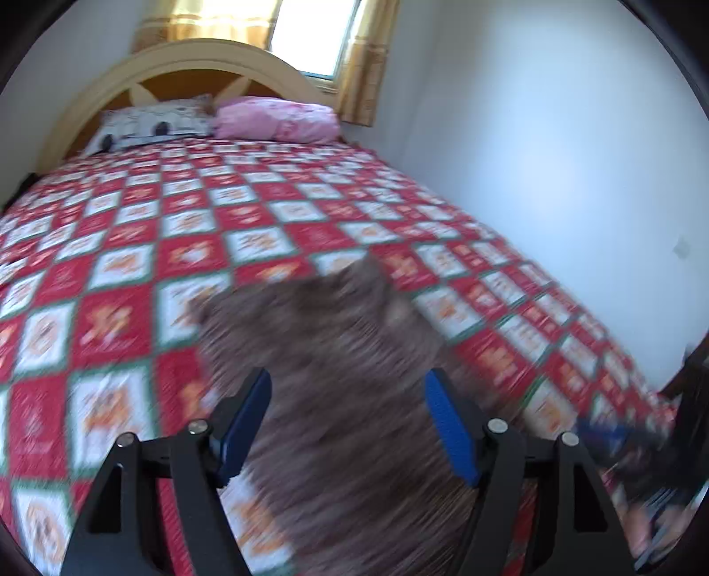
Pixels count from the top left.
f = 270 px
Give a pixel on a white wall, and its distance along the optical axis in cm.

<553, 155>, 84.8 centimetres

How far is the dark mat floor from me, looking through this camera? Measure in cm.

I don't see any dark mat floor in this image.

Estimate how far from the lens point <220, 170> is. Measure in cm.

Around 57.5 centimetres.

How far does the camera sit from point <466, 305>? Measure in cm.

Around 38.2 centimetres.

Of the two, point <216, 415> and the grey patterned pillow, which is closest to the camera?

Going with point <216, 415>.

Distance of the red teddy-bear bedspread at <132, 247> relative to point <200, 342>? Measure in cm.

Somewhere around 22.0 centimetres.

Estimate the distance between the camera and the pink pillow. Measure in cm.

Looks like 94.2 centimetres.

